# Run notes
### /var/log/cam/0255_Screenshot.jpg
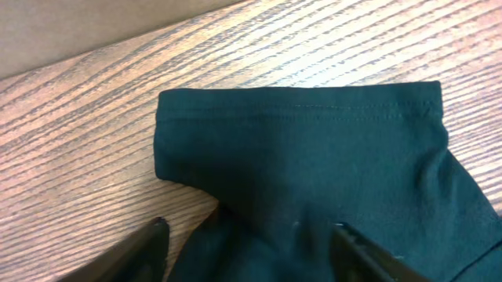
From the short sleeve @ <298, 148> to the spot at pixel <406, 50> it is nine centimetres.
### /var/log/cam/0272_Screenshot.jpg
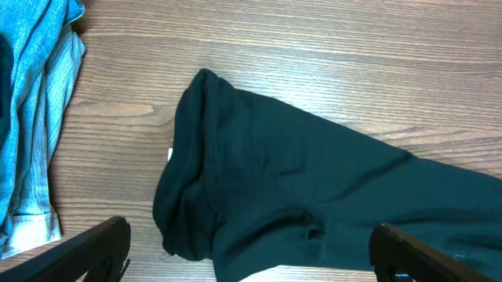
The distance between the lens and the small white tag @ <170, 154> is thirty-three centimetres.
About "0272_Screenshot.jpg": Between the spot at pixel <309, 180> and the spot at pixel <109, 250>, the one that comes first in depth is the spot at pixel <109, 250>.
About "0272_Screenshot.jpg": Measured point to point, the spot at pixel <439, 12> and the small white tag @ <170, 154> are forty-two centimetres apart.
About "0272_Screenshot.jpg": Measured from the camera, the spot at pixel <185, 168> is thirty-one centimetres away.
